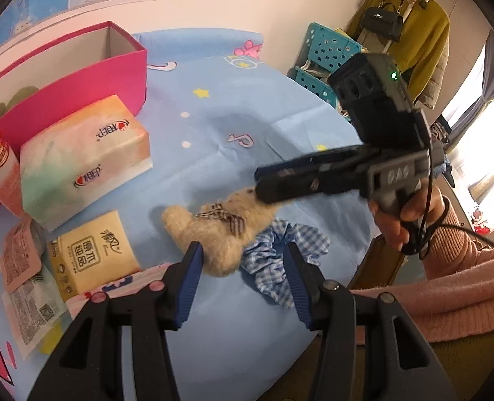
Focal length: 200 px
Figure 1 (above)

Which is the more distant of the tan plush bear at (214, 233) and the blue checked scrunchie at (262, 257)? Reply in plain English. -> The more distant is the blue checked scrunchie.
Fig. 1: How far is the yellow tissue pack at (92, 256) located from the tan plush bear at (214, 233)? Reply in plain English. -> Looks like 92 mm.
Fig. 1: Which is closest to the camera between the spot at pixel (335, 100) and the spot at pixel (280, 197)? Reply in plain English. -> The closer one is the spot at pixel (280, 197).
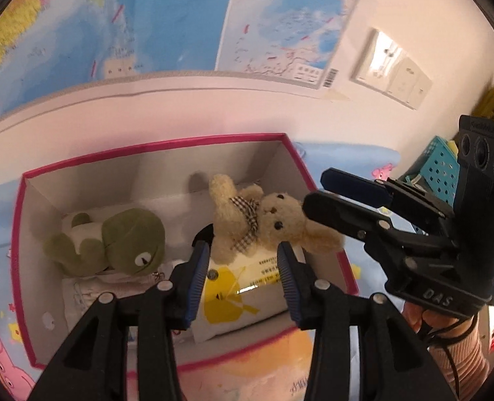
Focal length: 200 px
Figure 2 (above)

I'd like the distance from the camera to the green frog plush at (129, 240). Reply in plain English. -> Roughly 150 mm from the viewpoint.
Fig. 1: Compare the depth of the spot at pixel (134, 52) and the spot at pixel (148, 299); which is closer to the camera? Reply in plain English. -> Pretty sure it's the spot at pixel (148, 299).
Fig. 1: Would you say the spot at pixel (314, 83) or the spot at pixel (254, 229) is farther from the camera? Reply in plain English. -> The spot at pixel (314, 83) is the farther one.
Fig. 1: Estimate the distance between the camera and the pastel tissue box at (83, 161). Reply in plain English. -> It's about 112 mm away.
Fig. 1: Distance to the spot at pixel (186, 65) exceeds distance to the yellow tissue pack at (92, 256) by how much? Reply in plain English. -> About 208 mm.
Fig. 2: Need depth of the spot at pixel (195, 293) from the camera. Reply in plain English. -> Depth: 81 mm.
